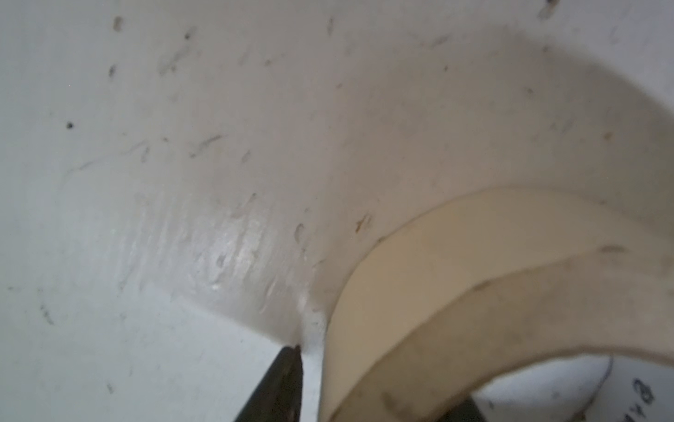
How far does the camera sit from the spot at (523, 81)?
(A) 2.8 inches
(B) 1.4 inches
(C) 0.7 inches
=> (A) 2.8 inches
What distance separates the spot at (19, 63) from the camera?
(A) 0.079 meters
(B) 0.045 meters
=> (A) 0.079 meters
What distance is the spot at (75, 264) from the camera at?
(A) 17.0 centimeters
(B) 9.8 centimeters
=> (B) 9.8 centimeters
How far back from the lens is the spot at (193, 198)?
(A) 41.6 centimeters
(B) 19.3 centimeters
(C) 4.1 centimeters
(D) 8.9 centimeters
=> (D) 8.9 centimeters
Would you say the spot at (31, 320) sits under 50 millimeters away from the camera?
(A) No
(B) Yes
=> (A) No
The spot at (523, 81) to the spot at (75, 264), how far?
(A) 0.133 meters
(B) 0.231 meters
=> (A) 0.133 meters
